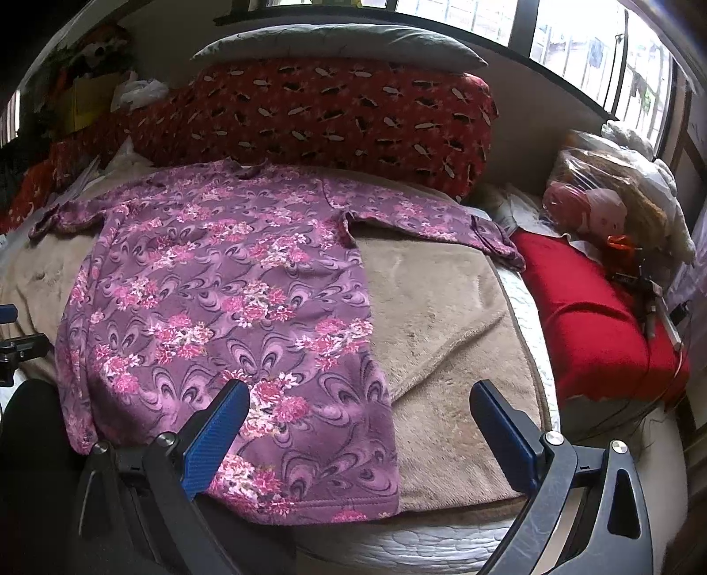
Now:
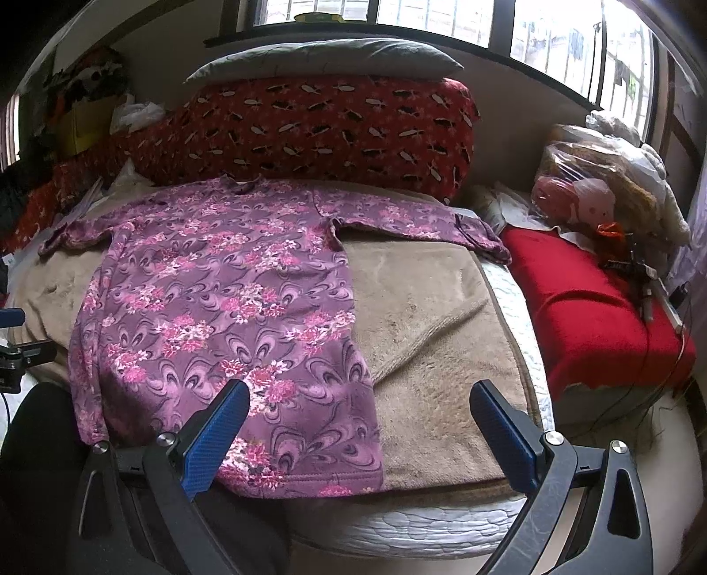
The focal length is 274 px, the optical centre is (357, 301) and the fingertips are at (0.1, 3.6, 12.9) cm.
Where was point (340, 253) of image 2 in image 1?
[353, 250]
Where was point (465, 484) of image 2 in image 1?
[479, 504]
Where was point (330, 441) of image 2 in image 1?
[345, 465]
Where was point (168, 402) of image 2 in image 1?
[164, 419]
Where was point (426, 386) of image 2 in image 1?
[445, 404]
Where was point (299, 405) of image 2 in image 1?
[312, 427]
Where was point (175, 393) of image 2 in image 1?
[171, 409]
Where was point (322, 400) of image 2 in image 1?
[337, 421]
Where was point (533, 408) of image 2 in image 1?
[546, 427]
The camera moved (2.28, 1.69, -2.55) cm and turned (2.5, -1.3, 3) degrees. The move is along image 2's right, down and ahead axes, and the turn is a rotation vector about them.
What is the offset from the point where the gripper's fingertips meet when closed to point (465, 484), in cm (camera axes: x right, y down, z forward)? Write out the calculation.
In image 1: (479, 504)
Lens distortion: too large to triangulate
Estimated depth: about 18.2 cm
Right of the camera: about 9.3 cm
Down from the camera: about 15.6 cm
Offset = (right, down, depth) - fingertips = (9.3, 15.6, 18.2) - (0.1, 3.6, 12.9) = (9.2, 12.0, 5.3) cm
Between the fingers? no
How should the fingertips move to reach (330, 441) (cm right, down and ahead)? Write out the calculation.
In image 1: (345, 465)
Lens distortion: too large to triangulate
Estimated depth: about 18.9 cm
Right of the camera: about -2.1 cm
Down from the camera: about 10.7 cm
Offset = (right, down, depth) - fingertips = (-2.1, 10.7, 18.9) - (0.1, 3.6, 12.9) = (-2.2, 7.1, 6.0) cm
Between the fingers? no
